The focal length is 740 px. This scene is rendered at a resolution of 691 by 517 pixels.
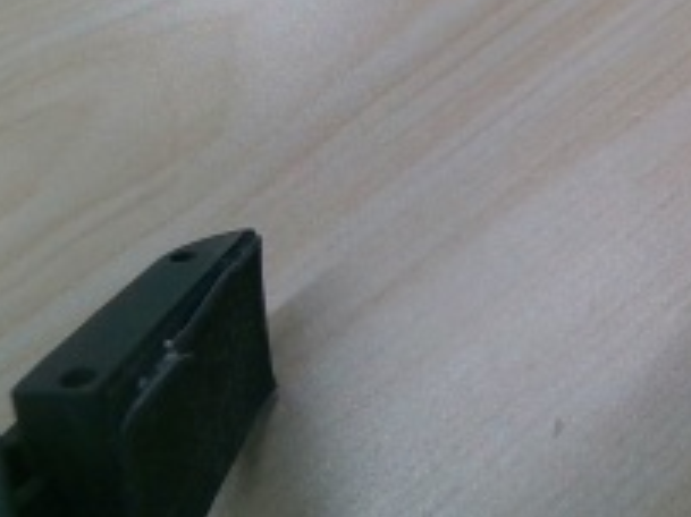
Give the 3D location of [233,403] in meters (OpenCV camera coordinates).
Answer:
(-0.012, 0.016, 0.088)

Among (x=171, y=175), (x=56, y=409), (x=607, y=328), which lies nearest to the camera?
(x=56, y=409)

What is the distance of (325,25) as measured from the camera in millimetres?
142

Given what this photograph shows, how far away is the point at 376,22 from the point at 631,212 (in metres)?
0.060

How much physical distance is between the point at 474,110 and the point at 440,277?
32 mm

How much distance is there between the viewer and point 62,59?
5.74 inches

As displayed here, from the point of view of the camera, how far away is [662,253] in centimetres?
11.4

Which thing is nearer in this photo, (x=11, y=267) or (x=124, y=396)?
(x=124, y=396)

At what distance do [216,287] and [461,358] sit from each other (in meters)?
0.045

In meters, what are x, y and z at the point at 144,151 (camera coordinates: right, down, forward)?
(-0.034, -0.019, 0.135)

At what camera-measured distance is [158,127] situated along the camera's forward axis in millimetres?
137

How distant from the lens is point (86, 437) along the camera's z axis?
0.066 metres

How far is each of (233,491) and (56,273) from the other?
0.046 metres

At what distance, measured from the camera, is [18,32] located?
15.0cm

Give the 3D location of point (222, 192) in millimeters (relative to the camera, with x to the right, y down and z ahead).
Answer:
(-20, -11, 129)

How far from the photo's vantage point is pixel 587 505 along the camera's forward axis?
10.2 cm

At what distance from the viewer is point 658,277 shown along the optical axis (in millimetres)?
113

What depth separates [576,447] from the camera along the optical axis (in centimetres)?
10.6

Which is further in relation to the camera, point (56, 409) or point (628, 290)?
point (628, 290)

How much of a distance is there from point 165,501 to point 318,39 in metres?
0.093

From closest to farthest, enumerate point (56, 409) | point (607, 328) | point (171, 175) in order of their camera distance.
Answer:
1. point (56, 409)
2. point (607, 328)
3. point (171, 175)

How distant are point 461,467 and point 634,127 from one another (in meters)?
0.066

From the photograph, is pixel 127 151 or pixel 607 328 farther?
pixel 127 151
